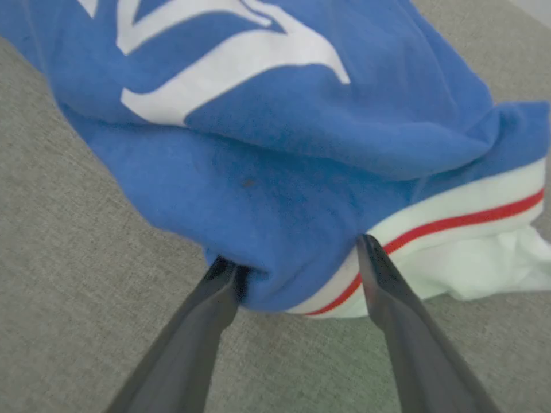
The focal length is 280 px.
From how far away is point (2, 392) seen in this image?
4.30 inches

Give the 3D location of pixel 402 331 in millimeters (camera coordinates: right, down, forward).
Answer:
(31, 31, 66)

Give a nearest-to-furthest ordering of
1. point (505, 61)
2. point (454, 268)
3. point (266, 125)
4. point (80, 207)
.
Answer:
point (266, 125) → point (454, 268) → point (80, 207) → point (505, 61)

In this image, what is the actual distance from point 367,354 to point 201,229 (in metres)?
0.087

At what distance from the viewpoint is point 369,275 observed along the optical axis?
8.4 cm

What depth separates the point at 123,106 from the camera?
83 millimetres

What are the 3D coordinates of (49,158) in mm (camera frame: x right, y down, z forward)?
(-95, -20, 125)

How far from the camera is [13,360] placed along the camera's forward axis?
0.365 ft

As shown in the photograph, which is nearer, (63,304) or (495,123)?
(495,123)

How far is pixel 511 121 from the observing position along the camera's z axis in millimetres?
75

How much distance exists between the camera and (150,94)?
0.254 ft

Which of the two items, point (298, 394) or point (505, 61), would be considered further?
point (505, 61)

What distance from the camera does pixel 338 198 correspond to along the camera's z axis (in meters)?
0.100

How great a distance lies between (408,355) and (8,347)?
142 mm

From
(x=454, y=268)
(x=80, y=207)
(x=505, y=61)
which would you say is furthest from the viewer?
(x=505, y=61)

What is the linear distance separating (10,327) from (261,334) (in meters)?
0.096

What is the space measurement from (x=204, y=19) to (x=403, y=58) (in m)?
0.082

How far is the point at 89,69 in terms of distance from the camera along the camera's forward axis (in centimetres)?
8.4

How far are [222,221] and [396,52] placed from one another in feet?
0.315

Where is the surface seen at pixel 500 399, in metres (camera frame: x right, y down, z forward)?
(0.098, 0.085, 0.112)

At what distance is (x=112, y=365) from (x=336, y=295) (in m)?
0.089

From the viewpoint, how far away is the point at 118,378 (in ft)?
0.364

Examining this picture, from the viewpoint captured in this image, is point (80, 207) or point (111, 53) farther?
point (80, 207)
